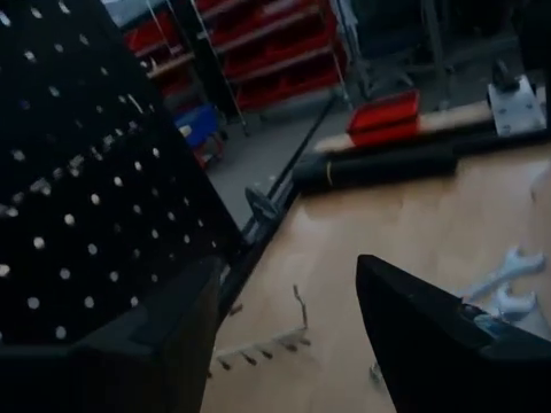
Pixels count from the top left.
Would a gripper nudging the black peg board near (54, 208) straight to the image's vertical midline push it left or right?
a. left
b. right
b
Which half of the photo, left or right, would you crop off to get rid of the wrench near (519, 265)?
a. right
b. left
a
